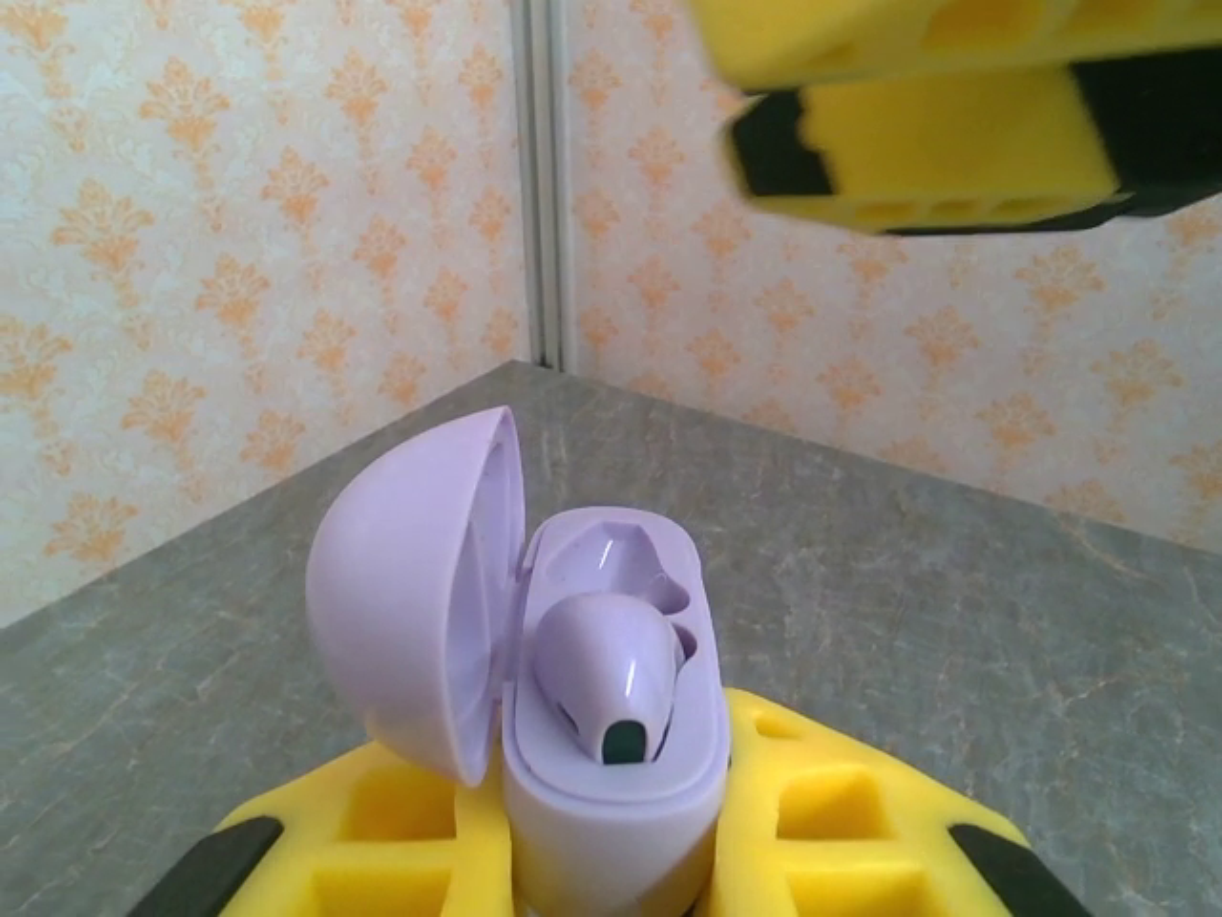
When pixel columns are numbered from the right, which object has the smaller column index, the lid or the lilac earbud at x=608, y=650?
The lilac earbud
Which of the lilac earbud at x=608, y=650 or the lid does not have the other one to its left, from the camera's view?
The lid
